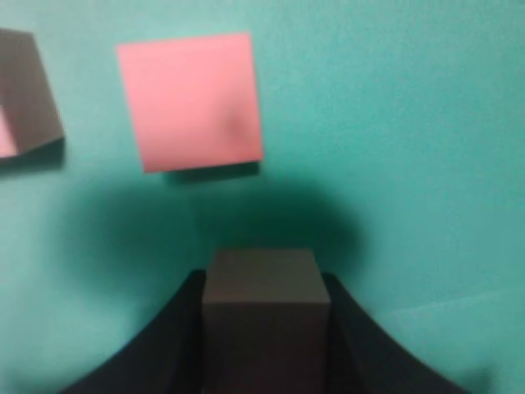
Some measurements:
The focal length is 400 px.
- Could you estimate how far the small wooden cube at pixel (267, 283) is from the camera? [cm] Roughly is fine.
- The estimated depth of the small wooden cube at pixel (267, 283) from the camera is 10cm.
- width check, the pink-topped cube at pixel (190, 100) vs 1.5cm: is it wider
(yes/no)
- Yes.
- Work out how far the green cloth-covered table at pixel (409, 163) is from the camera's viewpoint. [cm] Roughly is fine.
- In camera coordinates, the green cloth-covered table has a depth of 14cm.
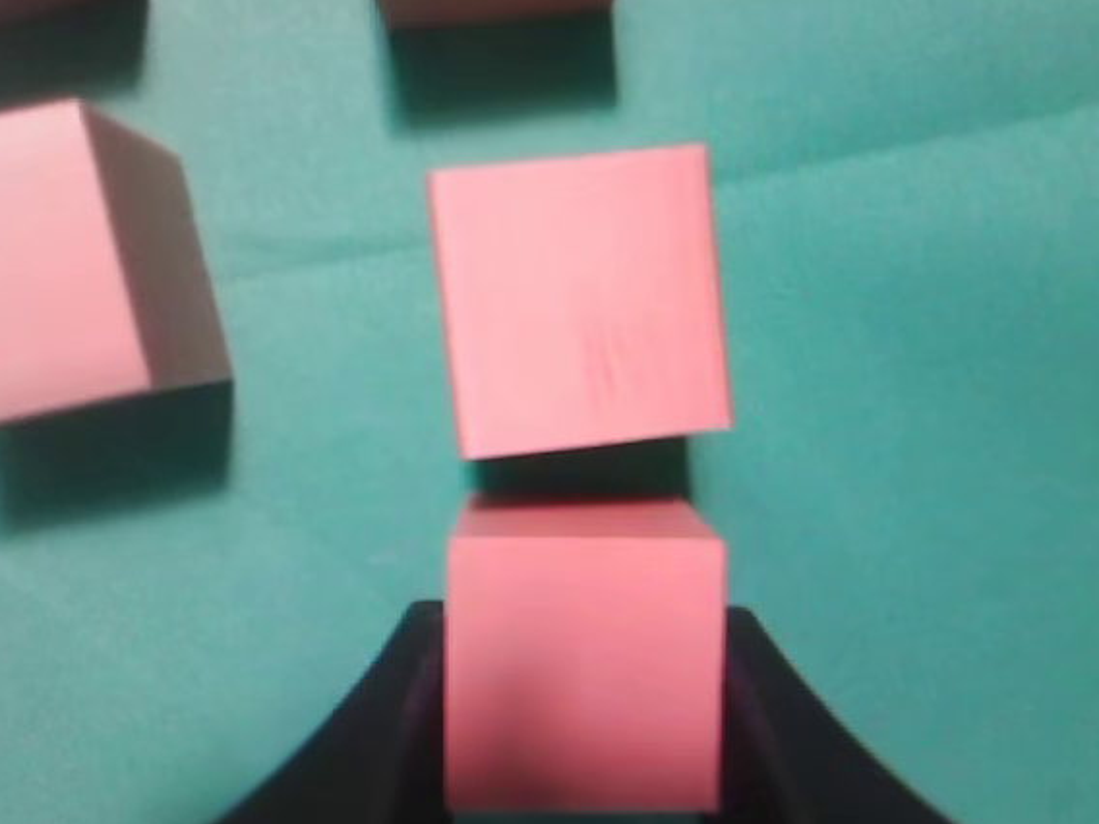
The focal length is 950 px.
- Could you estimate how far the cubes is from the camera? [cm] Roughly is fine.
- The estimated depth of the cubes from the camera is 10cm.
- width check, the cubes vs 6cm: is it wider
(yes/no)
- No.
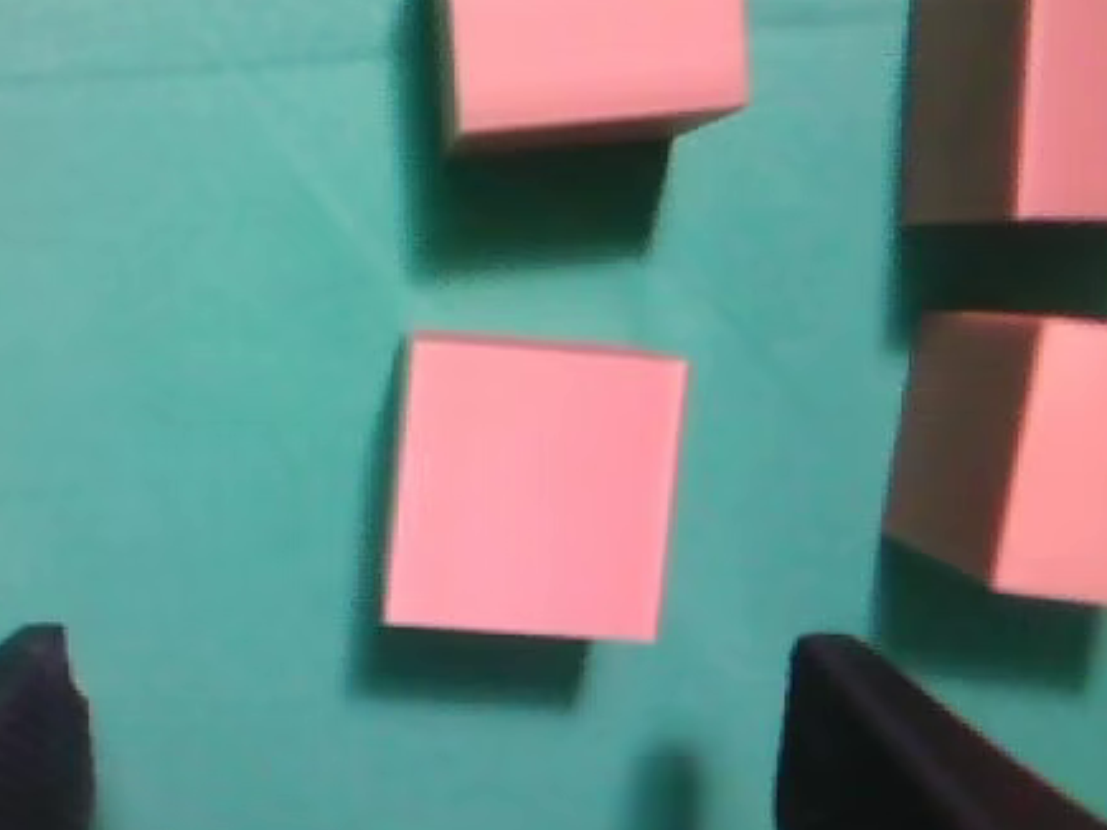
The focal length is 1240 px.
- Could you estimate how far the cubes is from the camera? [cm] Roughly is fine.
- The estimated depth of the cubes from the camera is 14cm.
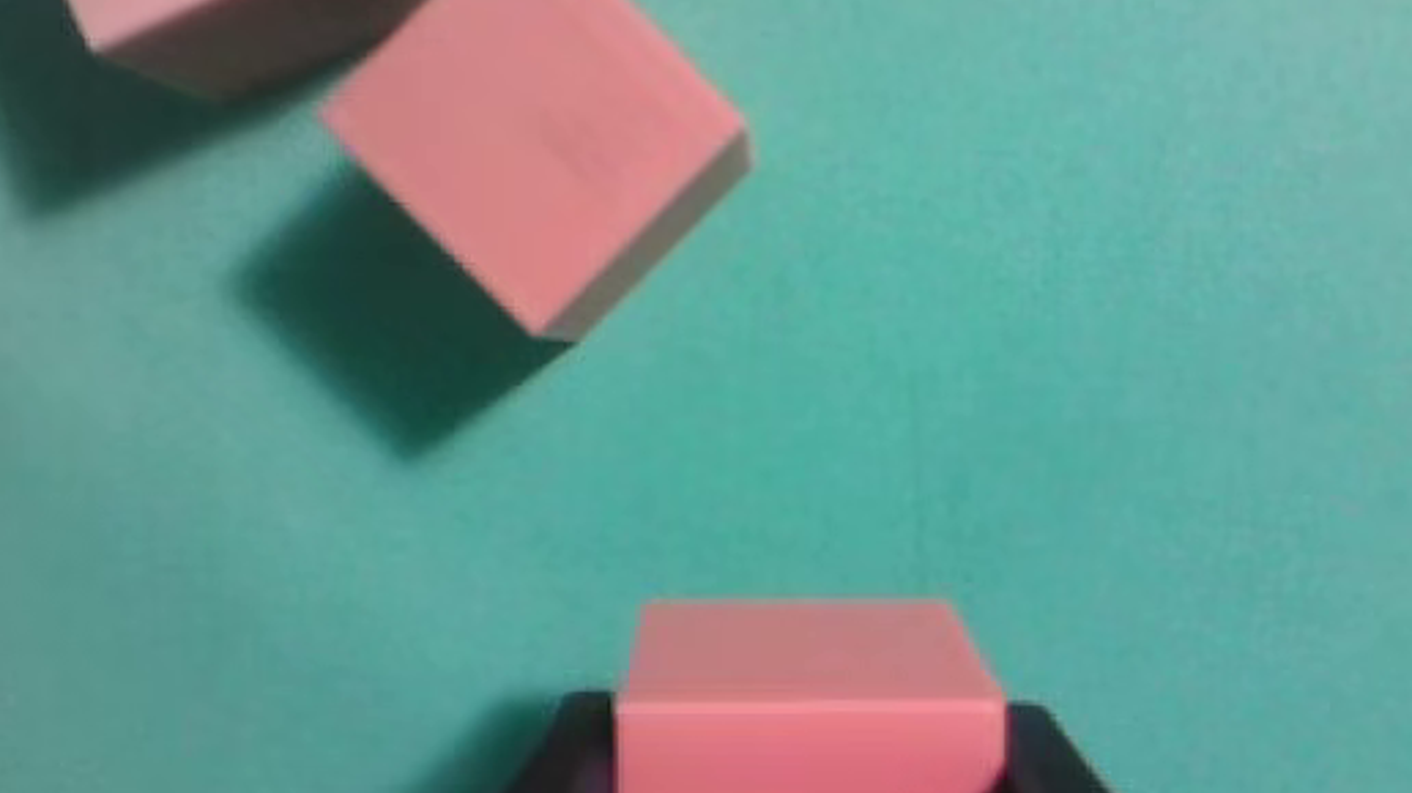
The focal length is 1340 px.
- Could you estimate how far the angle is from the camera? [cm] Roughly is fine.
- The estimated depth of the angle from the camera is 13cm.
